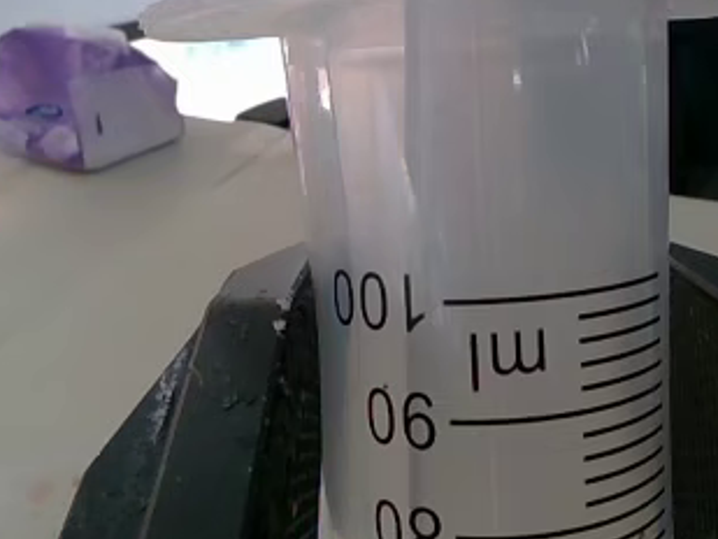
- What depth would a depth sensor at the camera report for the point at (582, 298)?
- 7.8cm.
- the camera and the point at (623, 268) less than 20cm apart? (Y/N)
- Y.
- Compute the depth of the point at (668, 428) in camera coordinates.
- 8.6cm.
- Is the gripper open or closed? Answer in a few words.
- Partly open, around the plastic cylinder
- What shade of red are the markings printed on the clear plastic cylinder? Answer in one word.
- Black
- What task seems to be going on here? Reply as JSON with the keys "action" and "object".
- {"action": "gripping or holding", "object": "translucent plastic cylinder with volume markings"}
